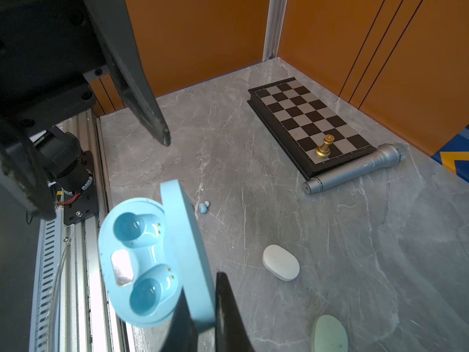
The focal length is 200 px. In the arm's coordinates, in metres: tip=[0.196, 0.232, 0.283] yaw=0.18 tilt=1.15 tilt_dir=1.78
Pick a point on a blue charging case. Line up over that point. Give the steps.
Blue charging case: at (153, 258)
Where the gripper would land: (204, 282)
Offset right in the picture ≈ -0.025 m
Offset up in the picture ≈ 0.011 m
Picture right, in the arm's axes = (cos(yaw), sin(yaw)) = (cos(0.18), sin(0.18)) = (0.984, 0.179)
Picture up, in the arm's axes = (-sin(yaw), cos(yaw)) = (-0.179, 0.984)
Move = offset right × picture right + offset up × picture up = -0.025 × (0.984, 0.179) + 0.011 × (-0.179, 0.984) = (-0.027, 0.006) m
Target = tip + move = (0.196, 0.232) + (-0.027, 0.006) = (0.169, 0.238) m
Length of the move = √((-0.027)² + 0.006²) = 0.028 m
Lined up already (within 0.02 m)? 0.028 ≥ 0.02, so no
